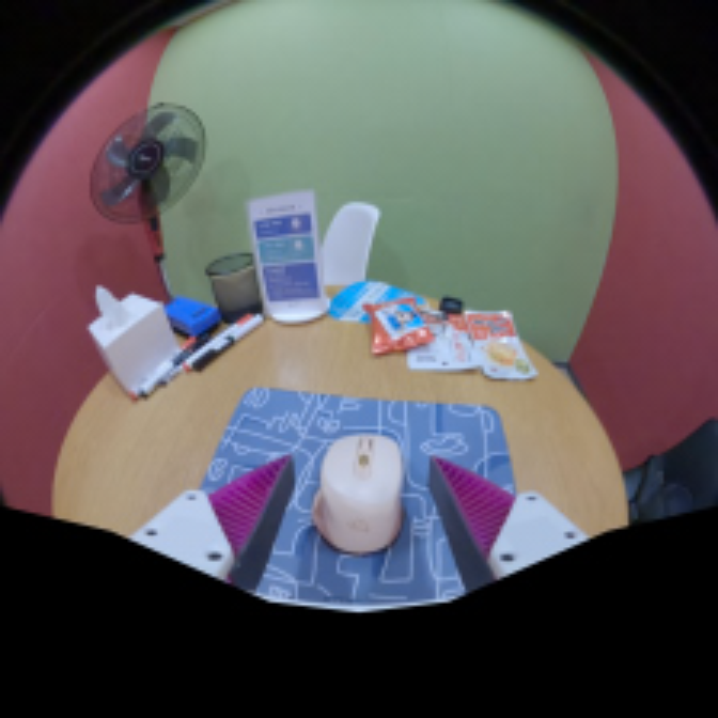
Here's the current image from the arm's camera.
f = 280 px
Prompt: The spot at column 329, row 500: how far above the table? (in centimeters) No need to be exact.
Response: 4

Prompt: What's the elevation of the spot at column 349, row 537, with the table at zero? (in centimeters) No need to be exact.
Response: 3

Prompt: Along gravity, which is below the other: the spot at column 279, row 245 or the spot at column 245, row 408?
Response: spot at column 245, row 408

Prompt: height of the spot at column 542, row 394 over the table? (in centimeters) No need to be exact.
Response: 0

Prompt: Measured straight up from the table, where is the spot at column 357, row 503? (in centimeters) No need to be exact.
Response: 5

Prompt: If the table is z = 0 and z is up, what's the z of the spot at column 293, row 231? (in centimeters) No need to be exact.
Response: 14

